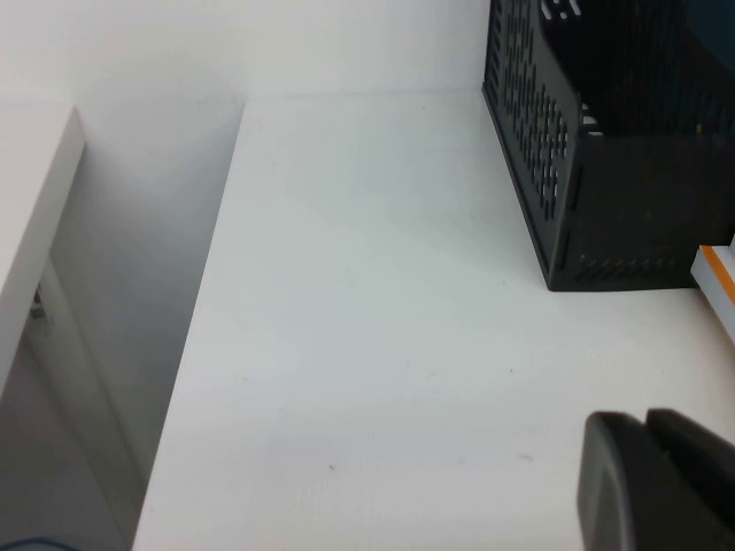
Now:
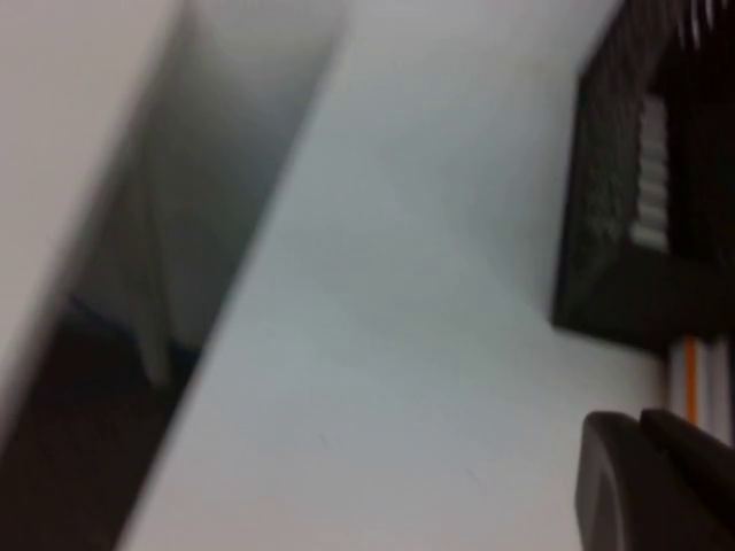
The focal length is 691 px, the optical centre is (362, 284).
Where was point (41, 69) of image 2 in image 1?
out of view
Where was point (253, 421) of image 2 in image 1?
[231, 455]
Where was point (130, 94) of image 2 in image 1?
[31, 201]
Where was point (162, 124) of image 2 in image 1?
[90, 266]
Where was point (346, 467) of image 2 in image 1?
[361, 473]
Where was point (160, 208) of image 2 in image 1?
[112, 367]
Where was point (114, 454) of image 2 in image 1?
out of view
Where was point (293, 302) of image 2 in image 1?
[250, 326]
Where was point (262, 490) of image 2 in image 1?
[261, 528]
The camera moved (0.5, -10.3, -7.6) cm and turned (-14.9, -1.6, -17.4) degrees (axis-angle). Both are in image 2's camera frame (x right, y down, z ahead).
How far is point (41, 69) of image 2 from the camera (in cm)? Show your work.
Match in image 1: out of view, so can't triangulate
Estimated depth: about 53.9 cm
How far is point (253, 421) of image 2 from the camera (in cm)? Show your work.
Match in image 1: (231, 455)
Lens distortion: small
With the camera's turn undone = (231, 455) rotated by (14.9, 1.6, 17.4) degrees = (236, 232)
Disparity in y = 232 - 421 = -189 px
Pixels from centre = 232 - 284 = -52 px
Depth = (focal length * move down - pixels from centre * move ahead) / disparity = (691 * (-10.3) - (-52) * (-7.6)) / (-189) = (-7117.3 - 395.2) / (-189) = -7512.5 / (-189) = 39.7 cm
